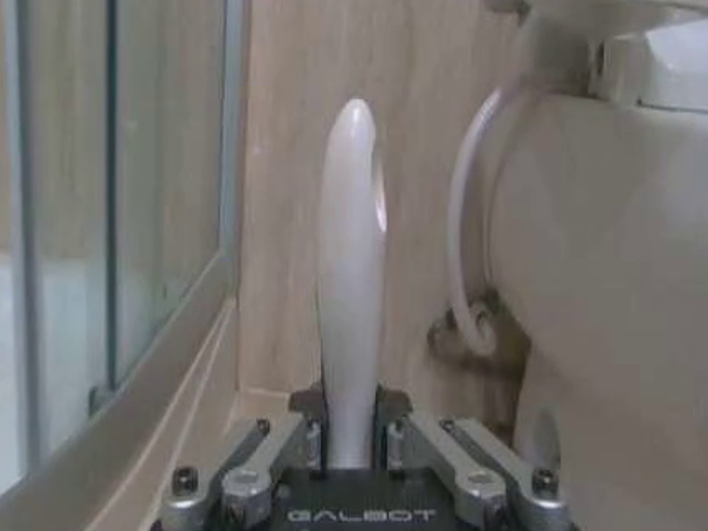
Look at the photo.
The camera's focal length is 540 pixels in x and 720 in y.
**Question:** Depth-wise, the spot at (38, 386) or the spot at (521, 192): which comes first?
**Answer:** the spot at (38, 386)

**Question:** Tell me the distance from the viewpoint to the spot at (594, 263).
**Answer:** 46.5 centimetres

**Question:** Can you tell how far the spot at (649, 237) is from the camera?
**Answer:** 39.5 centimetres

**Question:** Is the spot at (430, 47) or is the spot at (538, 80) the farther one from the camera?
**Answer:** the spot at (430, 47)

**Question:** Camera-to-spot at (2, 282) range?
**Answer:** 76.6 centimetres

